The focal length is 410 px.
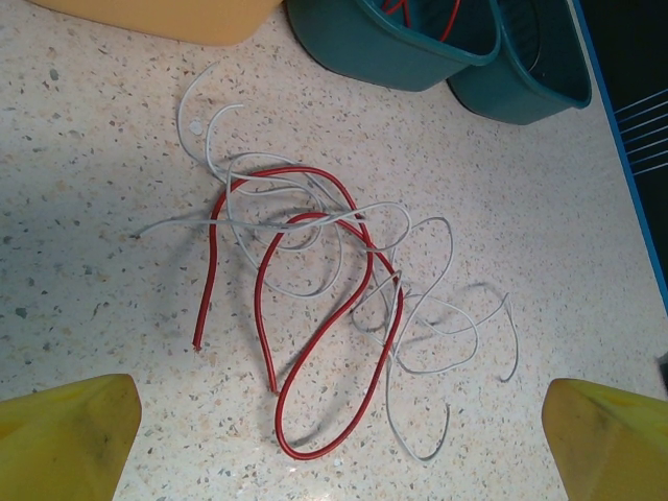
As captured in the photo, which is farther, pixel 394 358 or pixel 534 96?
pixel 534 96

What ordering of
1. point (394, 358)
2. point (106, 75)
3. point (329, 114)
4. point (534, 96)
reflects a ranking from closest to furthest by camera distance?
point (106, 75) → point (394, 358) → point (329, 114) → point (534, 96)

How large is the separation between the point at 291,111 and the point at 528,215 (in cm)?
26.9

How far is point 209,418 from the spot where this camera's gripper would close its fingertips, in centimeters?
11.4

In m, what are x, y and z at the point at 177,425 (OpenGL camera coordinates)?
(-0.068, -0.076, -0.175)

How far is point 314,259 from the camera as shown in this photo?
23.8cm

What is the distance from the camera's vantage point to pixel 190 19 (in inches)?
7.65

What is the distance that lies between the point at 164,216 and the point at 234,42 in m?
0.11

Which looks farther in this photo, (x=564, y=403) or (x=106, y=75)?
(x=106, y=75)

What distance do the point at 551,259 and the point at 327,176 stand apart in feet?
0.93

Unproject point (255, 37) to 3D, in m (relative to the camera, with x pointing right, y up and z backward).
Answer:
(-0.049, 0.133, -0.251)

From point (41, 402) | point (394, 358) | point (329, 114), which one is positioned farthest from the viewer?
point (329, 114)

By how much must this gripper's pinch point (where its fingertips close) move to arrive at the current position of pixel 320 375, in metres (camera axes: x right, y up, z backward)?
(-0.008, -0.034, -0.129)

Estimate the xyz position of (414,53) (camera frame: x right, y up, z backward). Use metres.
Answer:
(0.051, 0.125, -0.256)

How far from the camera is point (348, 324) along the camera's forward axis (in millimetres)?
241

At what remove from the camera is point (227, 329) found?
7.79 inches

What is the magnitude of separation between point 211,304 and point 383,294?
0.11m

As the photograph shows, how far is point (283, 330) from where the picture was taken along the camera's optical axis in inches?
8.48

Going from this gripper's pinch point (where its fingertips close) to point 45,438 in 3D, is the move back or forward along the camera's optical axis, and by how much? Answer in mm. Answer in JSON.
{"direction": "back", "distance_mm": 27}

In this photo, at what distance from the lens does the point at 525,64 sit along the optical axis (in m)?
0.45

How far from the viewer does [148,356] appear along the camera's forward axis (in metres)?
0.17

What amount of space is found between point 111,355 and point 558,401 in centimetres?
16.2

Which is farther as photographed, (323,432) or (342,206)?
(342,206)

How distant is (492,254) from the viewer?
347 mm

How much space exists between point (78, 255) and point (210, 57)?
0.431 feet

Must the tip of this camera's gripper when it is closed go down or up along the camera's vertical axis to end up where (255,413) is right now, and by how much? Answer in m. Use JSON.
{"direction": "down", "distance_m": 0.045}

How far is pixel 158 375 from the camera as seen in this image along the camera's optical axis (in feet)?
0.57
